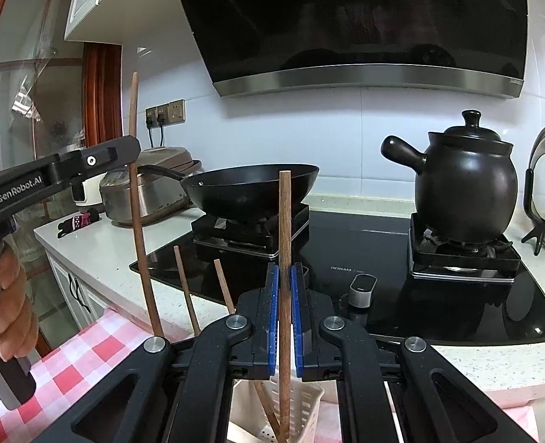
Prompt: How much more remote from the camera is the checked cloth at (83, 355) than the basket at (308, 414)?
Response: approximately 17.4 cm

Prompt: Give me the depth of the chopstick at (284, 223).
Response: approximately 12.5 cm

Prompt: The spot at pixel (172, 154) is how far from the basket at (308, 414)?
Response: approximately 81.4 cm

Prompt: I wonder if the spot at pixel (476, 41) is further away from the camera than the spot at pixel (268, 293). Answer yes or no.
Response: yes

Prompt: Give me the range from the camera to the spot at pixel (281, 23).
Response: approximately 51.1 cm

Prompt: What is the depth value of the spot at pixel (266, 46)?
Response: approximately 57.6 cm

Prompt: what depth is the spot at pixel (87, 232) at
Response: approximately 70.8 cm

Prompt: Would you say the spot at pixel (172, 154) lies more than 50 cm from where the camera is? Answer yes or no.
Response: yes

